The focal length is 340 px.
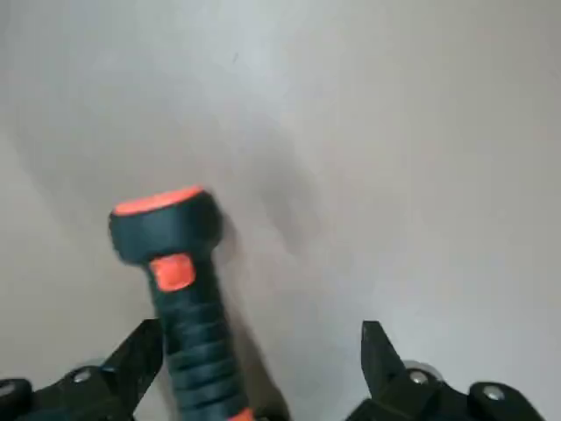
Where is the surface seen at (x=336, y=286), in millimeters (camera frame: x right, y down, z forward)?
(35, 46, 223)

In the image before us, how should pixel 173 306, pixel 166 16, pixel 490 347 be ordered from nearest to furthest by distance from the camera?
pixel 173 306, pixel 166 16, pixel 490 347

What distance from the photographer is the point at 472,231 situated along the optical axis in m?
0.222

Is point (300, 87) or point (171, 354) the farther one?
point (300, 87)

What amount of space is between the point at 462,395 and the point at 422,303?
13.5 centimetres

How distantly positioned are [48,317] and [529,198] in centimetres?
32.4

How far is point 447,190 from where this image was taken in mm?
220

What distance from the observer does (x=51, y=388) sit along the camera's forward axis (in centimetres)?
9.8

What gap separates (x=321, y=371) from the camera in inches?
8.93

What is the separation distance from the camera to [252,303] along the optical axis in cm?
22.2

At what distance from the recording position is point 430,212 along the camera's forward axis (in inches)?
8.69

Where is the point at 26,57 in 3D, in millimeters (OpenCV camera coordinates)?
(-156, -97, 207)

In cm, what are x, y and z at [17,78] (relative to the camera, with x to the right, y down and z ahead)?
(-16.3, -8.4, 20.7)

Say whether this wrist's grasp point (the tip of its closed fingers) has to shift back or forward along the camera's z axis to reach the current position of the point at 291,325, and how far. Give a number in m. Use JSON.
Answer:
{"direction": "forward", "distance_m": 0.068}

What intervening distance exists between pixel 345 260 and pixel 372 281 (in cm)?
2.3

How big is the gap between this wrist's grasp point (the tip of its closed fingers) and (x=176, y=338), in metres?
0.042

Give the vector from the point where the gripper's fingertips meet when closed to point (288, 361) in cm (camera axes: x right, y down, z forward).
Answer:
(1.3, 4.7, 7.0)

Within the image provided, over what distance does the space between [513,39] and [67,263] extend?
12.52 inches

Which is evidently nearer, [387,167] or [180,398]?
[180,398]

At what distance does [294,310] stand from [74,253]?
0.147m

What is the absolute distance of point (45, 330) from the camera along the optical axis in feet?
0.721

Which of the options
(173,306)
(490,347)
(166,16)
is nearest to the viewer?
(173,306)

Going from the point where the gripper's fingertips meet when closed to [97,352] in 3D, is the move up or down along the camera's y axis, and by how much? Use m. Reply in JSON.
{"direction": "down", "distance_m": 0.039}

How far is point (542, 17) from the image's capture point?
21.3cm

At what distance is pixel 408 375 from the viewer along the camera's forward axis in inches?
3.81

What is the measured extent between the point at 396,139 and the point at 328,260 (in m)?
0.089

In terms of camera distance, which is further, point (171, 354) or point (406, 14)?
point (406, 14)
